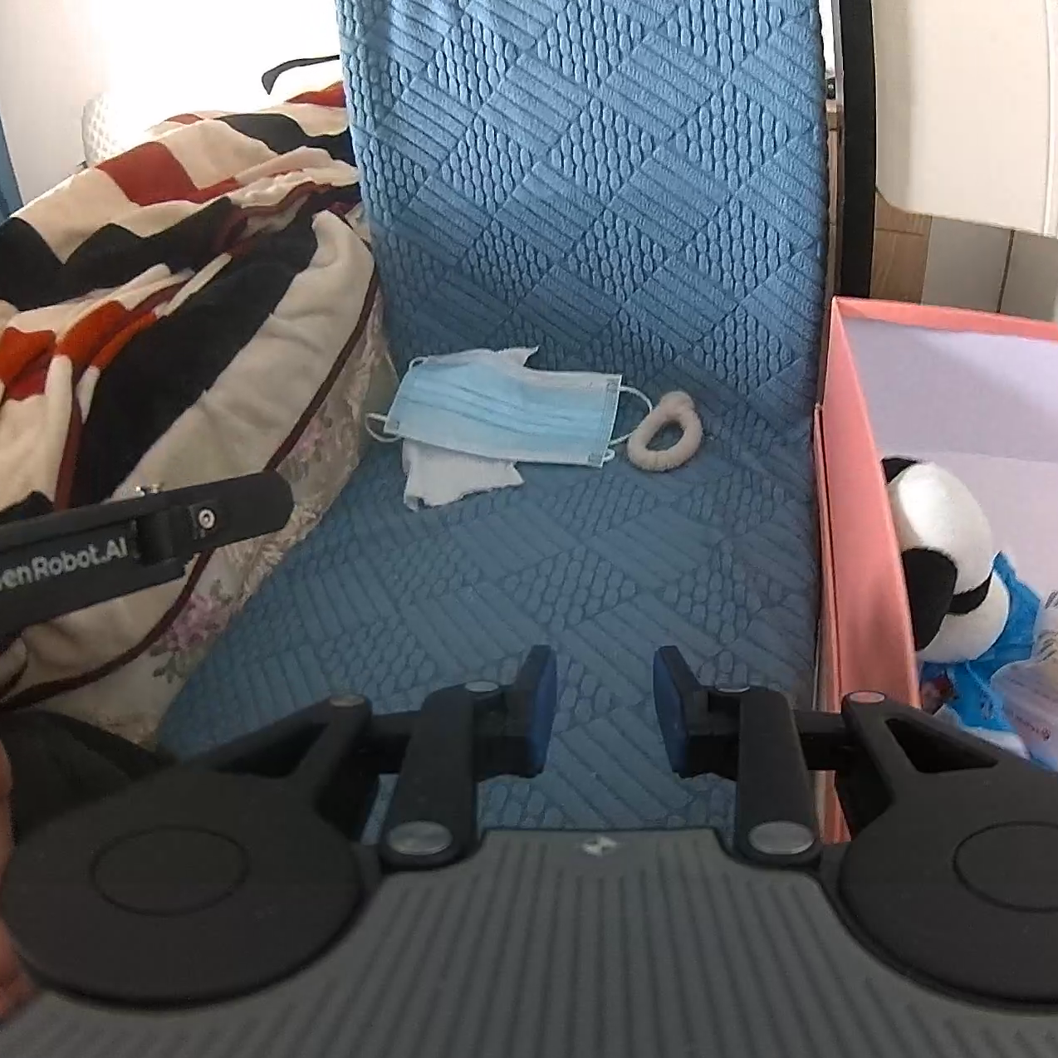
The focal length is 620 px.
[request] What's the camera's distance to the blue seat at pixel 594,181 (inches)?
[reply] 15.3 in.
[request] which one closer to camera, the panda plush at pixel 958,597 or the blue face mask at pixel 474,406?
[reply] The panda plush.
